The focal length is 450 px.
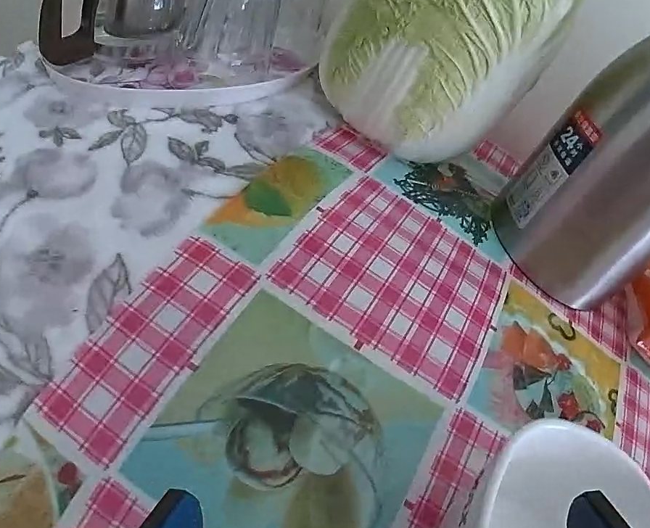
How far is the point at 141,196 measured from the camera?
0.250m

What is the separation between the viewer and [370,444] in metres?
0.193

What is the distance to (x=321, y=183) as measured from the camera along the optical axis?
0.961 ft

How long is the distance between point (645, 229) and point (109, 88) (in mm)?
391

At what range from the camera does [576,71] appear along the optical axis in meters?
0.358

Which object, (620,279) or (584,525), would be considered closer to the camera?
(584,525)

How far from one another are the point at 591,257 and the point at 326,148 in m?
0.204

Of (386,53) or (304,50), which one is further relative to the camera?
(304,50)

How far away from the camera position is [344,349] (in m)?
0.222

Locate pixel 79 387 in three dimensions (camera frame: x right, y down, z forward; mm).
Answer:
(-112, 48, 173)

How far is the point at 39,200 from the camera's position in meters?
0.230

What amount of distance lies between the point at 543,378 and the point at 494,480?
0.459 ft

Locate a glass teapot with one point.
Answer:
[180, 8]

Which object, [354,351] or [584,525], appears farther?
[354,351]

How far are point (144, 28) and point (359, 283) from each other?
0.965 feet

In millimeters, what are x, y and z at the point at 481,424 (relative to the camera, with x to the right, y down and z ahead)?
(83, 84, 215)

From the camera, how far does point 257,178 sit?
11.08 inches

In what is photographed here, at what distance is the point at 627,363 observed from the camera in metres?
0.284
